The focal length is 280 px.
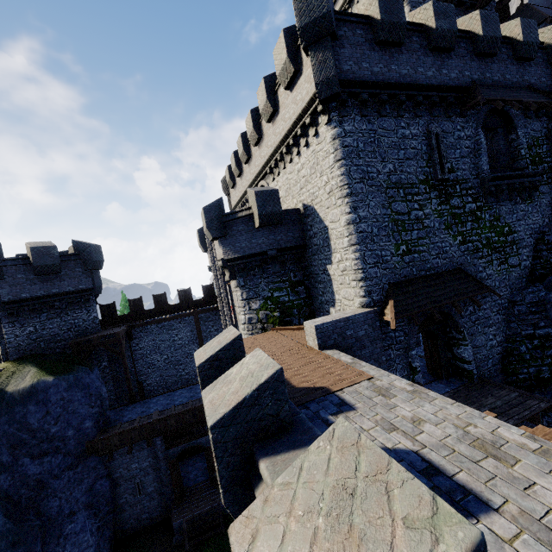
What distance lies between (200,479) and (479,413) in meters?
18.2

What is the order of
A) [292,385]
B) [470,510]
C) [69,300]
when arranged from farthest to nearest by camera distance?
1. [69,300]
2. [292,385]
3. [470,510]

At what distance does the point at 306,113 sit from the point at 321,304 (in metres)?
9.48

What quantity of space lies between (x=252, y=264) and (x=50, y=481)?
48.9ft

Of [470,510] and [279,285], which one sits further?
[279,285]

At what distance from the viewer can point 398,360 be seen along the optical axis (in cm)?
1212

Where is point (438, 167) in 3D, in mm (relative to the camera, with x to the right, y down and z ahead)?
(7635, -5083, 12961)

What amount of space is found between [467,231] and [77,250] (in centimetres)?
2414

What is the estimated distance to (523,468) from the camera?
4.04 meters

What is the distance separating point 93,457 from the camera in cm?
1495

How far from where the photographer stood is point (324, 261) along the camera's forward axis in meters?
14.1

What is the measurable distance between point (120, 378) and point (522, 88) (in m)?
31.8

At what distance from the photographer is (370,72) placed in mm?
11484

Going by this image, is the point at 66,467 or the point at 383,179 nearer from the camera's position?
the point at 383,179

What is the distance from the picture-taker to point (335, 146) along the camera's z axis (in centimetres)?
1170

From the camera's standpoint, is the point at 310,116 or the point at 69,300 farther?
the point at 69,300

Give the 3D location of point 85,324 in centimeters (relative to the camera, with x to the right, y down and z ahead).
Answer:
(-1348, 345, 1956)

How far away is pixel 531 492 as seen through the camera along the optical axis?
12.0 feet

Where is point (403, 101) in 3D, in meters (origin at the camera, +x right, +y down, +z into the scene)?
(5.61, -7.71, 12.18)

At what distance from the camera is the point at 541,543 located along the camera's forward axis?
3066 millimetres

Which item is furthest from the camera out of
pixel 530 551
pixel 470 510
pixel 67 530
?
pixel 67 530

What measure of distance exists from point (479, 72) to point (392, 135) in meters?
6.38

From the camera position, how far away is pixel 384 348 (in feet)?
39.0
